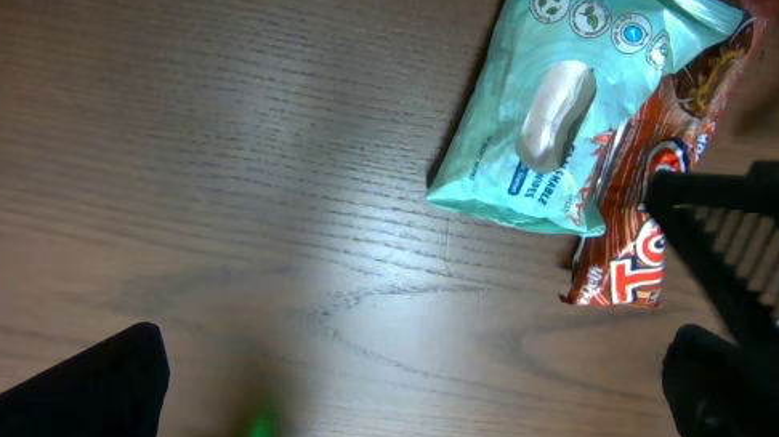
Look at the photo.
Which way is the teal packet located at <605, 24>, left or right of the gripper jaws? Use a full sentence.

To reach the teal packet located at <605, 24>, the hand has to go right.

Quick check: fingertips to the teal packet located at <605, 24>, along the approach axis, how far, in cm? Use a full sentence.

Projected onto the approach axis, the distance from the fingertips to the teal packet located at <605, 24> comes to 11.2 centimetres.

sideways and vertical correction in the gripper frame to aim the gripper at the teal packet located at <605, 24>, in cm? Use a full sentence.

The alignment correction needed for the teal packet located at <605, 24> in the gripper's frame is 6.6 centimetres to the right and 3.8 centimetres up.

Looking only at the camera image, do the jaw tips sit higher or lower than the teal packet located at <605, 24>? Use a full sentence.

The jaw tips are lower in the camera image.

